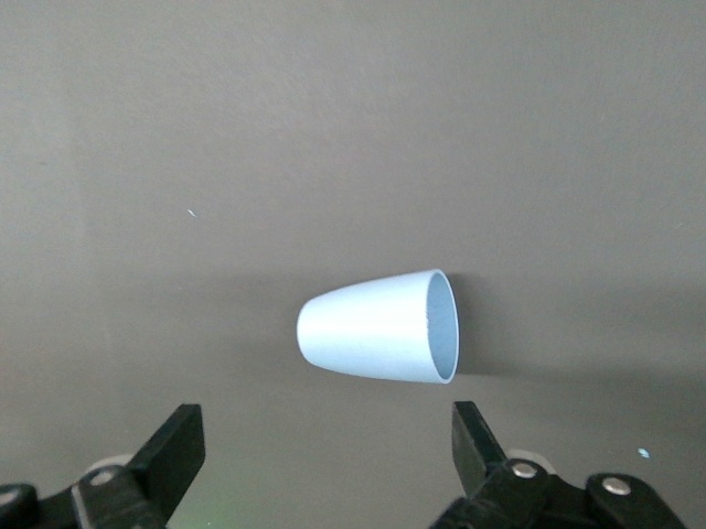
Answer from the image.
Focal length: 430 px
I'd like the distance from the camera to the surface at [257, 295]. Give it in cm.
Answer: 38.6 cm
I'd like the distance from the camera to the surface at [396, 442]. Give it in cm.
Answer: 36.9 cm
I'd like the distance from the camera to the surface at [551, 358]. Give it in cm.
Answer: 30.9 cm
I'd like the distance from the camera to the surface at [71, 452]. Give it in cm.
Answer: 53.4 cm
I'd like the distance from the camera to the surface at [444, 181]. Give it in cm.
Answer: 30.8 cm
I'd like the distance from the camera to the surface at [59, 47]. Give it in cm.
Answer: 40.4 cm
